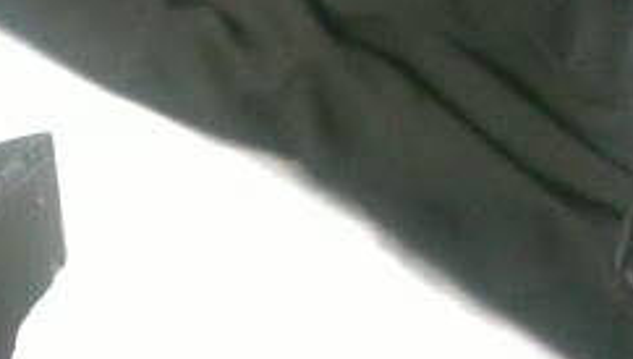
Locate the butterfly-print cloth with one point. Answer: can't see any butterfly-print cloth
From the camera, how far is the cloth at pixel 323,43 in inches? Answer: about 8.6 inches
